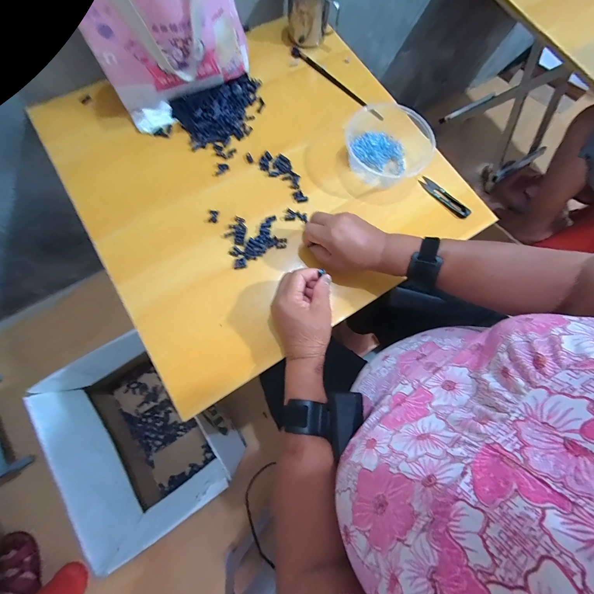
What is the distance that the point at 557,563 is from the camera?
123 mm

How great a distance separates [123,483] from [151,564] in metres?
0.308

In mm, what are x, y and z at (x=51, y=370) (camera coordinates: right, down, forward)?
(-878, 263, 949)

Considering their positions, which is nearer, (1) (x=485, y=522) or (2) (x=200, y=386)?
(1) (x=485, y=522)

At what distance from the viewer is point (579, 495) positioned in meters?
0.137

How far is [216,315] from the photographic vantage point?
39.1 cm

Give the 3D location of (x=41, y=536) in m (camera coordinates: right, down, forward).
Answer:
(-0.717, 0.673, 0.747)

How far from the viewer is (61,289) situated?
890 mm

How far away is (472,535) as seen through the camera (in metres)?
0.153

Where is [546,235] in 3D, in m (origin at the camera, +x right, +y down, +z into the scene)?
(0.888, -0.217, 0.944)

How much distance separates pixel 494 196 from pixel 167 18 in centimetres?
120.0

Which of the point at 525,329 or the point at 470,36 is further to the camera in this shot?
the point at 470,36

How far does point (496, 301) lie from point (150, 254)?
46.5cm

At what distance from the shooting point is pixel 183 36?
0.373 m

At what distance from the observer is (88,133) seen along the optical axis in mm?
456

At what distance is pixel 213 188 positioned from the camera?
0.447 meters

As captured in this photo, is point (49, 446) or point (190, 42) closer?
point (190, 42)

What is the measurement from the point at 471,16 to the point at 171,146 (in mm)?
1032

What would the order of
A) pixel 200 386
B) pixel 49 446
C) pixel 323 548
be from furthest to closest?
pixel 49 446 → pixel 200 386 → pixel 323 548

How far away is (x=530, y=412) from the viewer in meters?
0.180

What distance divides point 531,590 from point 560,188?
3.704ft

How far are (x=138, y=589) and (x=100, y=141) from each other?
3.548 ft

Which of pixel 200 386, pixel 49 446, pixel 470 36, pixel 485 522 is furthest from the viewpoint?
pixel 470 36
